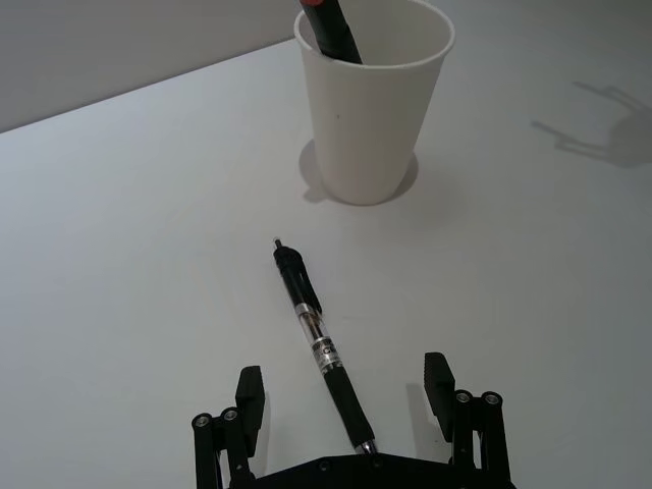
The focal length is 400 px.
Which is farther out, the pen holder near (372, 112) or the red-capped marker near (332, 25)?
The pen holder.
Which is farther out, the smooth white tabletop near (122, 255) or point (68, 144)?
Point (68, 144).
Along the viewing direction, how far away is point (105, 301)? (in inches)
9 in.
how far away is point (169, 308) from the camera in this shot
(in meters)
0.24 m.
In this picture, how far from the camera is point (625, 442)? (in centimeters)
20 cm.
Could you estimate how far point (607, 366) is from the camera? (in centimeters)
23 cm.
